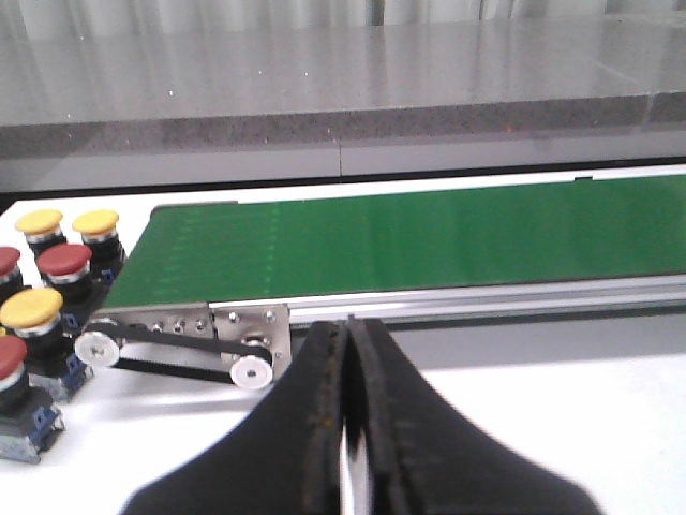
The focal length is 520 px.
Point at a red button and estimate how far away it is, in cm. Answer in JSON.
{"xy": [65, 258], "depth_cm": 40.5}
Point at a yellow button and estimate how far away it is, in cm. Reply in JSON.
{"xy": [29, 308], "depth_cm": 35.4}
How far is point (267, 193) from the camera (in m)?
0.661
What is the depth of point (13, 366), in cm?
31.3
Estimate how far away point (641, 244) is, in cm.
39.1
